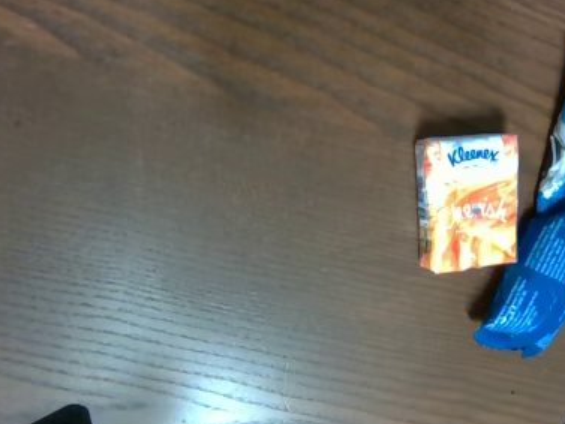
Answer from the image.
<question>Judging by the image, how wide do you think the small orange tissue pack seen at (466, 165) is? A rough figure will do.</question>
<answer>6 centimetres</answer>
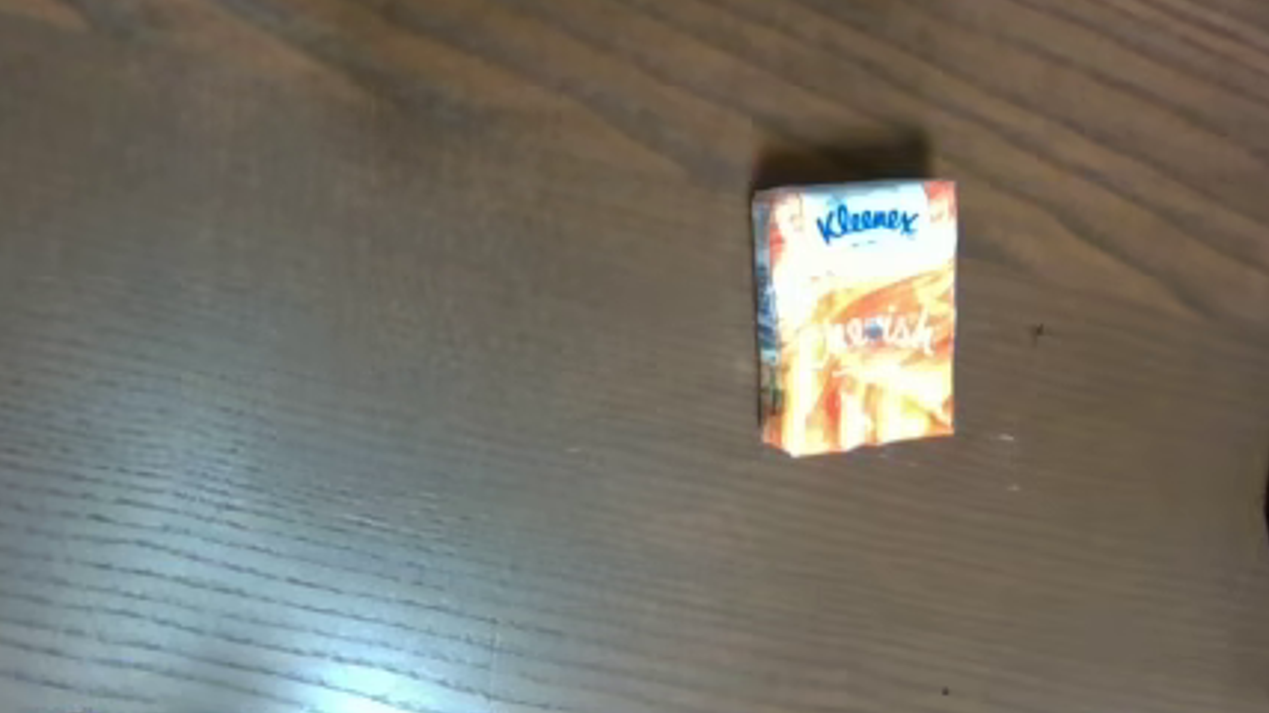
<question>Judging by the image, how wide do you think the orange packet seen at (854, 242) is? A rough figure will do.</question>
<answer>6 centimetres</answer>
